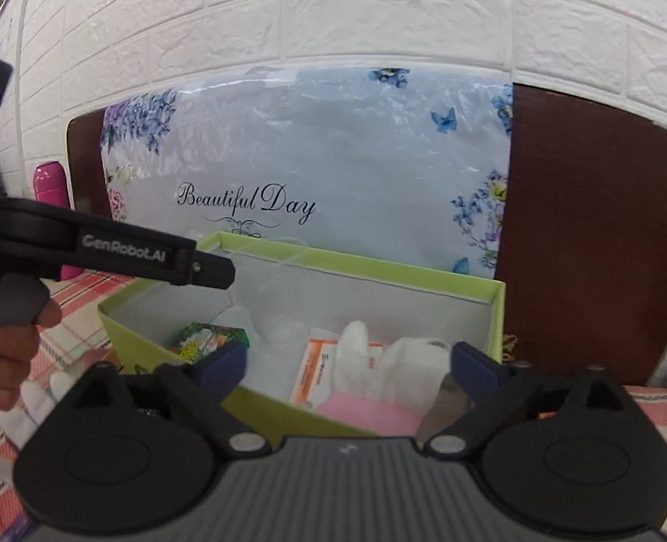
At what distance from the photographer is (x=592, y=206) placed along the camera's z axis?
20.3 centimetres

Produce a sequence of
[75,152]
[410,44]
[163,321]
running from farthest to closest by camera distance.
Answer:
[75,152] → [163,321] → [410,44]

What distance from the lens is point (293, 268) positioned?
0.318 metres

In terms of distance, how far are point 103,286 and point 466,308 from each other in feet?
1.576

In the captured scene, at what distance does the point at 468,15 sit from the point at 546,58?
0.231ft

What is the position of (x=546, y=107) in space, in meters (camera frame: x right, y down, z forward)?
(0.153, -0.117, 0.191)

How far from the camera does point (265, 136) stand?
0.283 m

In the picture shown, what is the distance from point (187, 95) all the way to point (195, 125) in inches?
1.38

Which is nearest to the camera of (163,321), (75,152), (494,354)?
(494,354)

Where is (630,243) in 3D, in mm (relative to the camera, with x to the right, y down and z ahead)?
(238, -20, 198)

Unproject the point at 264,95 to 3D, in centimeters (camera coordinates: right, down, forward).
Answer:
(-6.2, -15.3, 26.7)

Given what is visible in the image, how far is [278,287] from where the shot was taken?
337mm

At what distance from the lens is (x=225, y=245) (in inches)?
13.67

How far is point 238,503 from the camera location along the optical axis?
4.2cm

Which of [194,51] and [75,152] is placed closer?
[194,51]

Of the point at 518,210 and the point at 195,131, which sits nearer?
the point at 518,210

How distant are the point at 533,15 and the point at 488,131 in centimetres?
11.3

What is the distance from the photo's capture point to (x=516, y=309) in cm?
26.2

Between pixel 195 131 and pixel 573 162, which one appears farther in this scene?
pixel 195 131

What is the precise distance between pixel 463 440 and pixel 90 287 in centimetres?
53.6

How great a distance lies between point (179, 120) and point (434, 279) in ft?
0.974

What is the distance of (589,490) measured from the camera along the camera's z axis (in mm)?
35

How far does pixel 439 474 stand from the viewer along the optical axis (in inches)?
1.90
